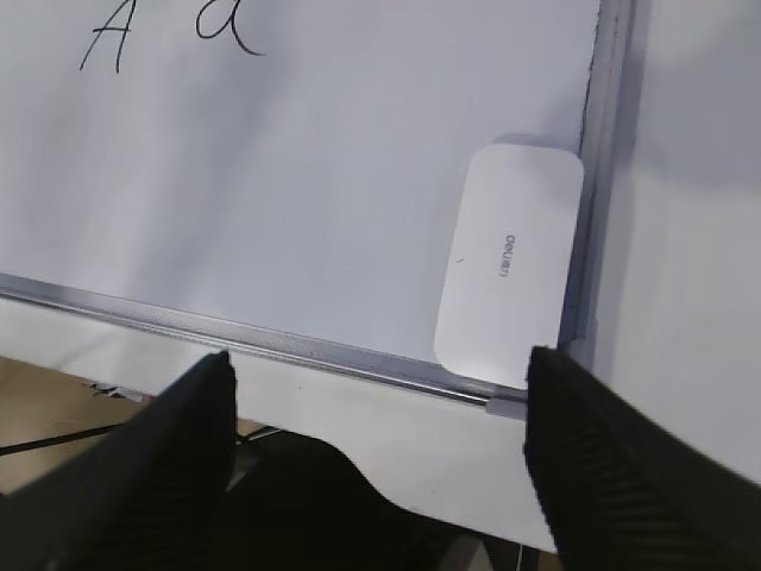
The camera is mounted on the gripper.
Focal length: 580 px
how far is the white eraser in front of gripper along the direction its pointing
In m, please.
0.164

